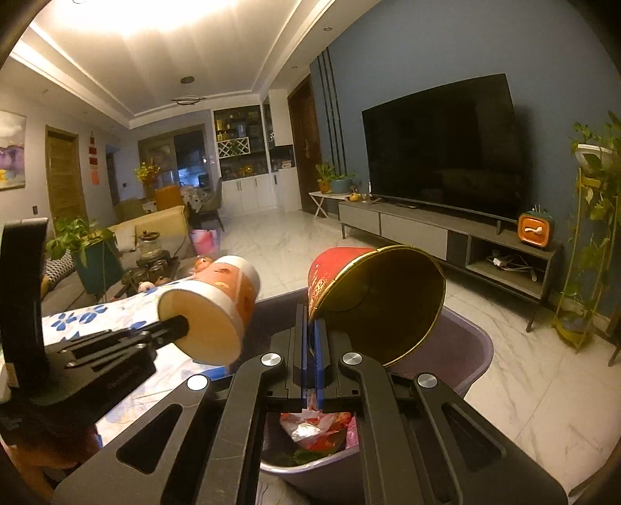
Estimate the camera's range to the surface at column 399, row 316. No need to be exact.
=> 0.14 meters
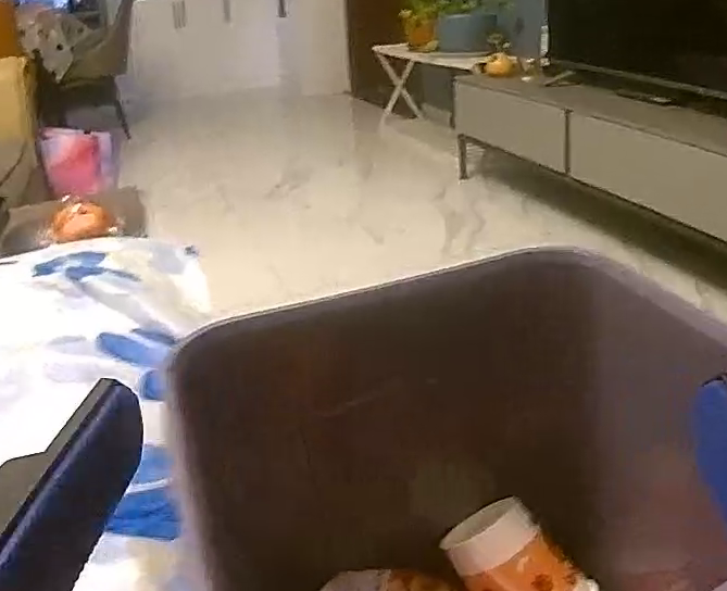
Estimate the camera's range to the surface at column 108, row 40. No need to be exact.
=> 3.27 meters
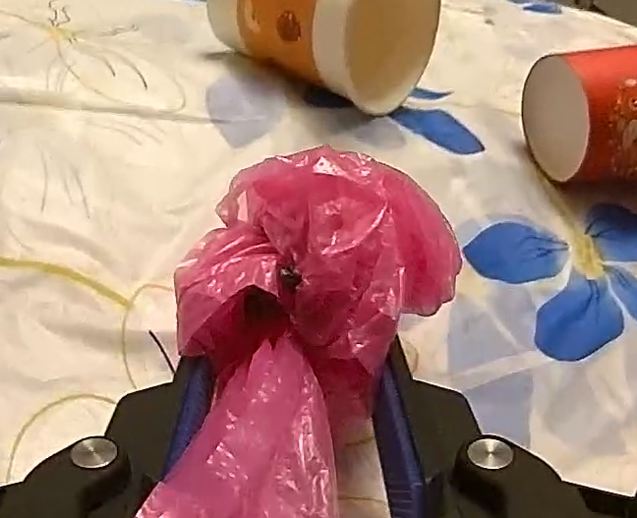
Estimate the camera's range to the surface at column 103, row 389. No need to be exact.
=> 0.13 meters
